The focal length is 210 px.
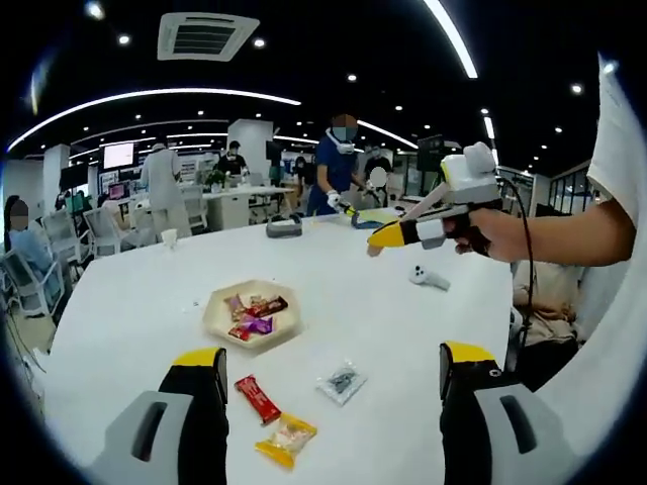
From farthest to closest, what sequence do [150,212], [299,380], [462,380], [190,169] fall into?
[190,169], [150,212], [299,380], [462,380]

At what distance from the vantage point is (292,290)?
48.2 centimetres

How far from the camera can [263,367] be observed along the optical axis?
30.0 cm

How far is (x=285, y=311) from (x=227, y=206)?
8.329ft

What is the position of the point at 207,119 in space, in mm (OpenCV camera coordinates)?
(-3152, -3326, 4155)

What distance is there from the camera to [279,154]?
3781mm

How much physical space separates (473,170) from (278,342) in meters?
0.408

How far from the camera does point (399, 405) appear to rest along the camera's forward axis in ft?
0.787

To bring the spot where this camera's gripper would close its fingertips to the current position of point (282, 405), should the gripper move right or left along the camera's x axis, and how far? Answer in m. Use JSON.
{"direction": "left", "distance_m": 0.063}

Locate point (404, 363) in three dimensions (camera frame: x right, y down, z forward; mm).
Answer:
(133, 203, 322)

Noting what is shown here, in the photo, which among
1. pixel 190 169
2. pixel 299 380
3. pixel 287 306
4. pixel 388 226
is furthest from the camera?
pixel 190 169

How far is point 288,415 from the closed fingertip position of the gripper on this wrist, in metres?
0.196

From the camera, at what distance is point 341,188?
1.649 meters

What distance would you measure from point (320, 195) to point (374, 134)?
494.8 centimetres

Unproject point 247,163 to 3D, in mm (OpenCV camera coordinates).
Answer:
(-2176, -2247, 5066)

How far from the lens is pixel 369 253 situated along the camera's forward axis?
0.286m

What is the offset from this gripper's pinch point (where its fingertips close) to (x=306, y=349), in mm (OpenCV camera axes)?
(-38, 130, 228)

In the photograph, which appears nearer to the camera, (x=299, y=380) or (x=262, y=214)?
(x=299, y=380)

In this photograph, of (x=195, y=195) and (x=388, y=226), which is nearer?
(x=388, y=226)

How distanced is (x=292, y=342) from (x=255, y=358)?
0.257ft

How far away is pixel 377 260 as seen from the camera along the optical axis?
0.763 metres

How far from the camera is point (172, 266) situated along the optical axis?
587 mm

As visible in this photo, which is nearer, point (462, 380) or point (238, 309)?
point (462, 380)

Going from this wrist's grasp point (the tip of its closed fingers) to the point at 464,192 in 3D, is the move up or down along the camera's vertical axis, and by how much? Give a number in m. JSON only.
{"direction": "up", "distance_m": 0.115}

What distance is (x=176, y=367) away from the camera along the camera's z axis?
0.070 meters

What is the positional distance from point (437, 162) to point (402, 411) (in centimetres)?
200.2

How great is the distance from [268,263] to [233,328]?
0.335 meters
